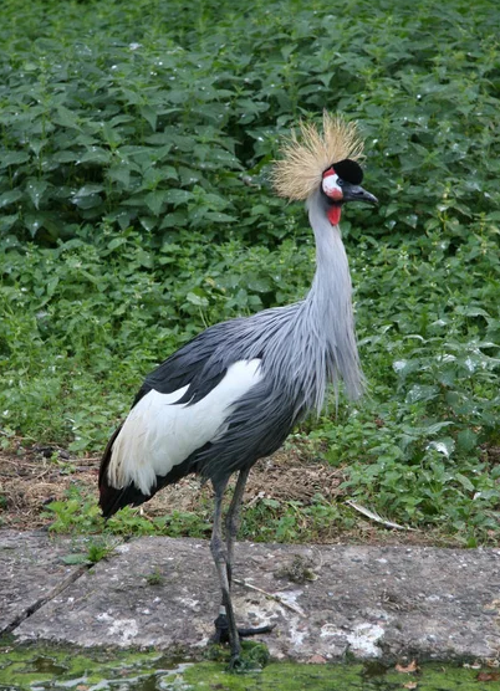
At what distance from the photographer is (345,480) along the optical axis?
32.7 feet

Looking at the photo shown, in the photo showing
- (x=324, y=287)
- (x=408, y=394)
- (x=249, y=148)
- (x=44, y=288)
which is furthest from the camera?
(x=249, y=148)

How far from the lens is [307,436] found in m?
10.6

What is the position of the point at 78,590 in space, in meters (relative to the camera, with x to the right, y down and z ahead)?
(-0.64, 0.91, 8.11)

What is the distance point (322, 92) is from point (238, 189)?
1.29m

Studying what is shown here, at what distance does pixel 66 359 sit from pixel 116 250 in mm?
1619

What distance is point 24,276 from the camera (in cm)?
1323

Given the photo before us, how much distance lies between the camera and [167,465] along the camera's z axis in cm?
820

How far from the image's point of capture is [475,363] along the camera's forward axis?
33.2 feet

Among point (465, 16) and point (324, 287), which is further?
point (465, 16)

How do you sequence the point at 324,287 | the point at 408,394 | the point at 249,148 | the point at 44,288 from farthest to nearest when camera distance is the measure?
the point at 249,148, the point at 44,288, the point at 408,394, the point at 324,287

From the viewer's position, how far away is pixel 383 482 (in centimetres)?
945

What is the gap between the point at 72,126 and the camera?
13633mm

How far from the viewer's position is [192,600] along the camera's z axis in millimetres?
8070

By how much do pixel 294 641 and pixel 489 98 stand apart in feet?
24.2

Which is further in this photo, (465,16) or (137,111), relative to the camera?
(465,16)

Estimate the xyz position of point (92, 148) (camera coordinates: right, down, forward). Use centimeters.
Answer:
(-98, -123, 1358)

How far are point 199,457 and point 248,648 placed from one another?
87cm

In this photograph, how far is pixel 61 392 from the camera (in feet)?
38.1

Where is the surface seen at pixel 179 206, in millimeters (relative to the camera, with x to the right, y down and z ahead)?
(-446, -881, 13867)

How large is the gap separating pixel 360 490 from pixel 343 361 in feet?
5.41

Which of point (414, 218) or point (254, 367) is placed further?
point (414, 218)

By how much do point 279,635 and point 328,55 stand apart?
310 inches
